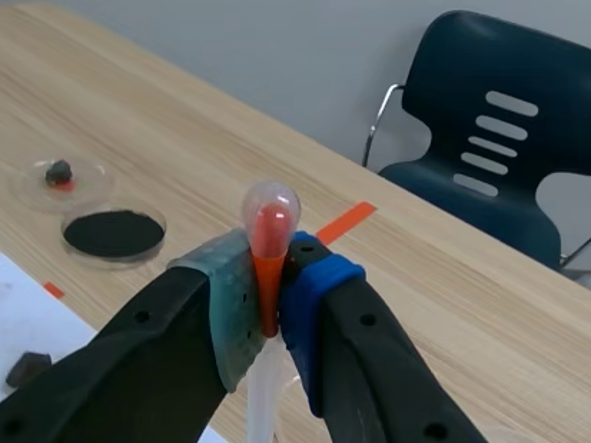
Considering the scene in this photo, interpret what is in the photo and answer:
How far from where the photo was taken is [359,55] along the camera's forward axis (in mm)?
1232

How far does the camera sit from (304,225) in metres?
0.571

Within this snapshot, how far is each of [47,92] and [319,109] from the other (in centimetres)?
73.3

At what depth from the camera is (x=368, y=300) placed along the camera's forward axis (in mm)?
94

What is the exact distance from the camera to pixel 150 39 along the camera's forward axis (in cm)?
124.0

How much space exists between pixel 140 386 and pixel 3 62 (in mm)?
767

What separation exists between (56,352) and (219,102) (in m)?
0.440

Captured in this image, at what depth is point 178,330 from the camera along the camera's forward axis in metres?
0.089

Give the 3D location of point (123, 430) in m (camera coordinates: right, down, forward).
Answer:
(-0.023, 0.029, 0.076)

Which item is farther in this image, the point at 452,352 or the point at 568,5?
the point at 568,5

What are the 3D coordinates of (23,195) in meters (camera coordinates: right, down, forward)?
(-0.250, -0.024, 0.528)

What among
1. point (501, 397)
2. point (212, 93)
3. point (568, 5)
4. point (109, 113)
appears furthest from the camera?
point (568, 5)

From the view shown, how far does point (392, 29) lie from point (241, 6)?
0.322 meters

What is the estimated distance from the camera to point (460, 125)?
1206 millimetres

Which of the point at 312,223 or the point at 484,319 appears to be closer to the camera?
the point at 484,319

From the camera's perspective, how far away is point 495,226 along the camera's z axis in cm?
118.3

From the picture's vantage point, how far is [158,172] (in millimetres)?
598

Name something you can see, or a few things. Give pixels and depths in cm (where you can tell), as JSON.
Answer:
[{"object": "red bulb", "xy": [271, 219], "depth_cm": 11.0}, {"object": "clear stem", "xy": [258, 432]}]
